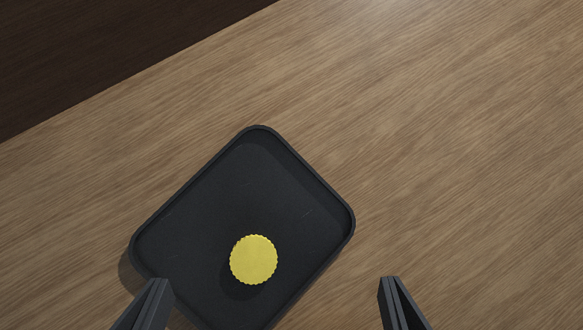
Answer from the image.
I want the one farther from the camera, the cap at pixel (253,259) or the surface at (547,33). The surface at (547,33).
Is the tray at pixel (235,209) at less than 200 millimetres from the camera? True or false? False.
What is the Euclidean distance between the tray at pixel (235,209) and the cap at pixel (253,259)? 61 millimetres.
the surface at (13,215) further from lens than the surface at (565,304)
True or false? False.
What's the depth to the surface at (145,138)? 379 millimetres.
